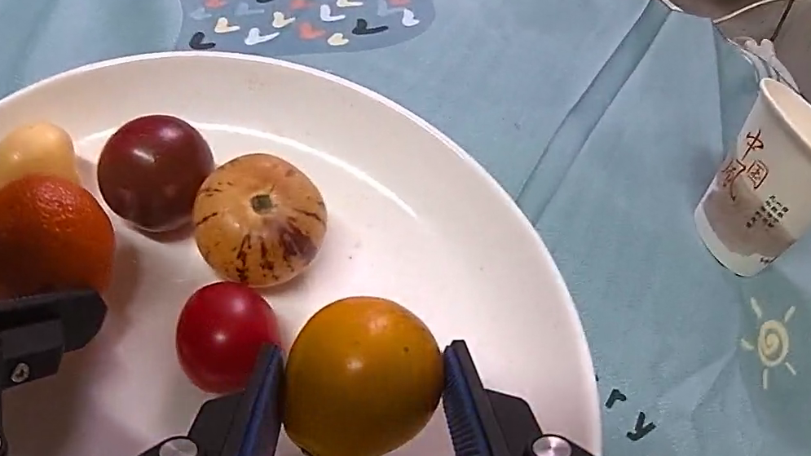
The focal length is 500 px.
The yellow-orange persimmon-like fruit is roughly 0.036 meters across.
